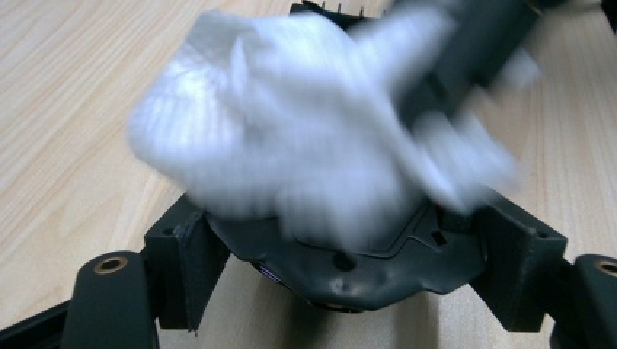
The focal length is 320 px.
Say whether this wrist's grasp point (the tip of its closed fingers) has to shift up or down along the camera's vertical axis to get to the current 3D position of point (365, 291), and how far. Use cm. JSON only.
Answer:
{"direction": "down", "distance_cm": 1.7}

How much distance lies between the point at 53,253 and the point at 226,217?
0.100 meters

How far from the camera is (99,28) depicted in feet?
0.697

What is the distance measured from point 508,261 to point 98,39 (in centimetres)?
25.1

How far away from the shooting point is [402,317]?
109mm

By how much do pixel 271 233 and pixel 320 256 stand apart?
1.3 centimetres

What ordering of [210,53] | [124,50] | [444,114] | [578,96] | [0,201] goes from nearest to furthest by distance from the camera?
[444,114] < [210,53] < [0,201] < [578,96] < [124,50]

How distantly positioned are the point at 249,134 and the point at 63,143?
0.477 ft

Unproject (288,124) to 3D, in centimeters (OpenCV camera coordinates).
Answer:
(-0.4, -1.1, 6.9)

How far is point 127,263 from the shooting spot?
64 millimetres

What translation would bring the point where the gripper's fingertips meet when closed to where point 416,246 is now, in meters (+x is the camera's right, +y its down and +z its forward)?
(0.015, 0.009, -0.041)

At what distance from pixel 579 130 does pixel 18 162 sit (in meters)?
0.273

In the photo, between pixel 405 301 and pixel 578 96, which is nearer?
pixel 405 301

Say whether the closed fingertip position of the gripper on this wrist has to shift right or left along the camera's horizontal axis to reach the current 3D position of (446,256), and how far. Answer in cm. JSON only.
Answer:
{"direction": "right", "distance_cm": 2.3}

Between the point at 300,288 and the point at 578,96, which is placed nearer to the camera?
the point at 300,288

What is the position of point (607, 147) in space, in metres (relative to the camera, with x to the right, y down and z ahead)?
(0.139, -0.013, 0.145)

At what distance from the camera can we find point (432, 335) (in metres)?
0.106

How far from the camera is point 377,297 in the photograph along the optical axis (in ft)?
0.213

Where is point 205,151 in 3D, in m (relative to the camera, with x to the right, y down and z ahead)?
(-0.022, -0.005, 0.066)

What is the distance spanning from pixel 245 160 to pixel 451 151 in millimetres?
41

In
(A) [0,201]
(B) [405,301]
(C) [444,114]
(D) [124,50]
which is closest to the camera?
(C) [444,114]

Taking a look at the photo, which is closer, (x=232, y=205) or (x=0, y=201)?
(x=232, y=205)

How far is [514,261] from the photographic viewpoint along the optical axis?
2.71 inches

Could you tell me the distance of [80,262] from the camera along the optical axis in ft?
0.407

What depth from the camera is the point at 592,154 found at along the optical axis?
144mm

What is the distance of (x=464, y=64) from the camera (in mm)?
66

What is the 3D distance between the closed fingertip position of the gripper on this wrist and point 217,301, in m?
0.058
